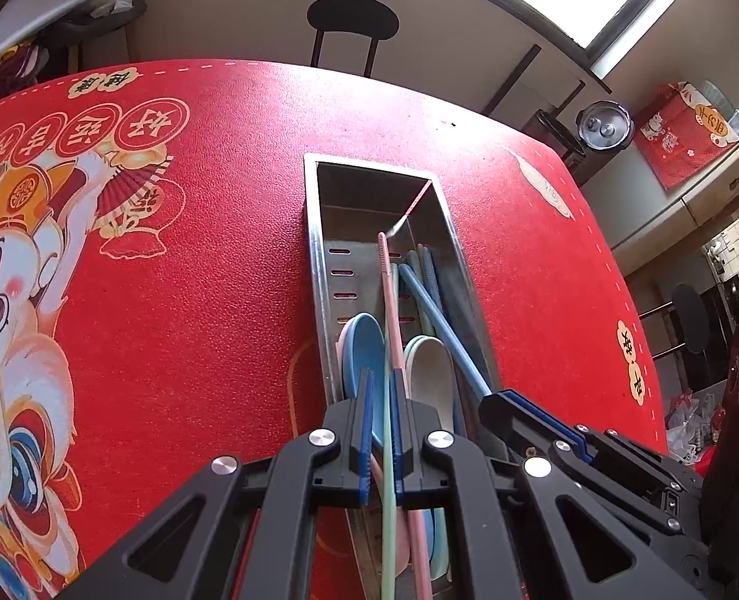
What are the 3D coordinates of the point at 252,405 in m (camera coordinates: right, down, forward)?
(-0.060, 0.054, 0.149)

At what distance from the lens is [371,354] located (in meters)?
0.16

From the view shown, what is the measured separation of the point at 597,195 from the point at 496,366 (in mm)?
1792

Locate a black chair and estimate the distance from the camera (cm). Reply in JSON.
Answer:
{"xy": [353, 26], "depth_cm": 56.6}

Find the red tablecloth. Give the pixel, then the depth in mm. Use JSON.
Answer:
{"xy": [201, 314], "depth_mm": 158}

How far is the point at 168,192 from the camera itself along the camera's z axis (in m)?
0.18

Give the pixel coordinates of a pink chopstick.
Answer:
(389, 294)

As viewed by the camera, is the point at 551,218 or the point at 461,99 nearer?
the point at 551,218

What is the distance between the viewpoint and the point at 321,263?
5.91 inches

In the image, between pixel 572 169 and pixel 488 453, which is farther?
pixel 572 169

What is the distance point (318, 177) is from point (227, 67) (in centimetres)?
23.5

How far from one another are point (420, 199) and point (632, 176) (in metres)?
1.69

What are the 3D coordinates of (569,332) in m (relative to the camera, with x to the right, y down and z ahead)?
(0.195, 0.032, 0.264)

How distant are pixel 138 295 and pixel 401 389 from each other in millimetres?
153

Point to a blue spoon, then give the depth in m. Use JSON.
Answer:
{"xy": [363, 350], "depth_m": 0.158}

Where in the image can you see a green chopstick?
(388, 520)

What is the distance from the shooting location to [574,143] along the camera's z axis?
97.1 centimetres

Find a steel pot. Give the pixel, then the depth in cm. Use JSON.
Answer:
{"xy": [603, 126], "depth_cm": 93.4}

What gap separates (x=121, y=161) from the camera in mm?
172

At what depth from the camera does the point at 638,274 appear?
152.0 cm

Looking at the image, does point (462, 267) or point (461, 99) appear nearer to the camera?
point (462, 267)

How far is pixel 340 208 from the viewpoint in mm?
220

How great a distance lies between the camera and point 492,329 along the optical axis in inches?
8.95
